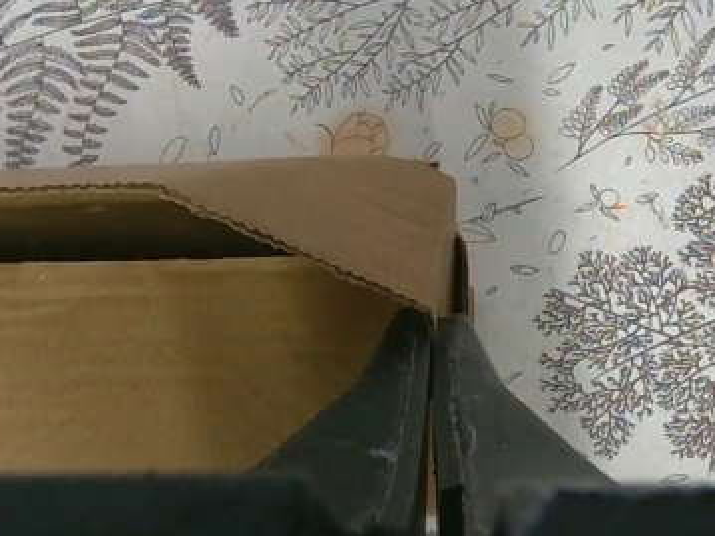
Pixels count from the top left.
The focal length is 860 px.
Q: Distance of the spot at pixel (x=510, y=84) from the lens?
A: 25.0 cm
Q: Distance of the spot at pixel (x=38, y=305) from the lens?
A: 16.7 cm
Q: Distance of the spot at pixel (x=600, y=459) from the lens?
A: 24.2 cm
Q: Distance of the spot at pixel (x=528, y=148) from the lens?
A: 24.9 cm
